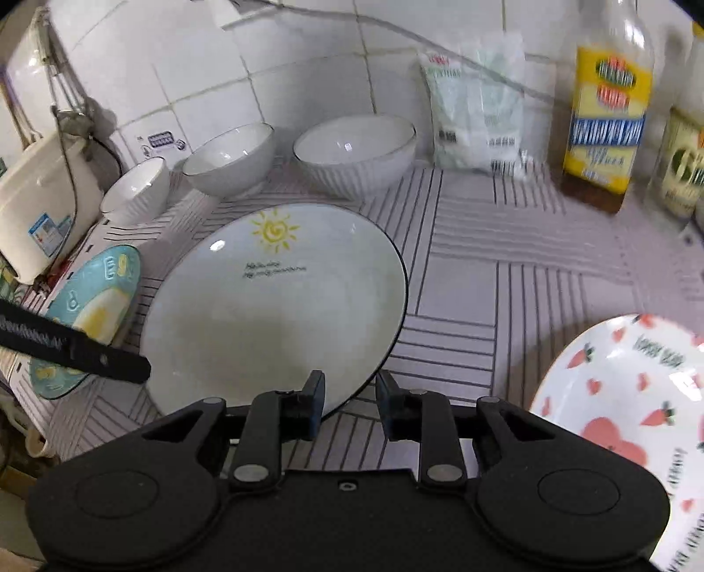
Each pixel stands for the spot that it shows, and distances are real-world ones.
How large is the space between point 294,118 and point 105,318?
32.3 centimetres

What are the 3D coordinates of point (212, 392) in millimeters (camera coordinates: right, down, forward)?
(-84, 56, 184)

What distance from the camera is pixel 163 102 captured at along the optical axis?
364 millimetres

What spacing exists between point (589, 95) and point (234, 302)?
0.348m

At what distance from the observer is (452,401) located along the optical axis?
177 mm

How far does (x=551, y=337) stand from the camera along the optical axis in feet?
0.611

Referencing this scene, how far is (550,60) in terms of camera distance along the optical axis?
21.0 centimetres

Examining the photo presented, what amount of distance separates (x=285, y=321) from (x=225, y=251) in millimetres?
89

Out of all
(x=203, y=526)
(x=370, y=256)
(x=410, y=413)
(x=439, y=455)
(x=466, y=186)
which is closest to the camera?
(x=203, y=526)

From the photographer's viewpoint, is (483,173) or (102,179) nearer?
(483,173)

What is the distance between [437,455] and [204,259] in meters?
0.251

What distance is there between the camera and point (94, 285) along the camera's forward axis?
0.309m

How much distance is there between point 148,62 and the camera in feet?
1.002

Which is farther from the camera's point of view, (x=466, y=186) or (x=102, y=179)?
(x=102, y=179)

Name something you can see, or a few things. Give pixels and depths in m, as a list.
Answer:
- white sun plate [273,308]: 0.238 m

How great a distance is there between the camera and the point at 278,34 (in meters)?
0.269

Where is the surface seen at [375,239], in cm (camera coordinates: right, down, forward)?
(1.8, -4.2, 22.2)

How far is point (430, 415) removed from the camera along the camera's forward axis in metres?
0.081
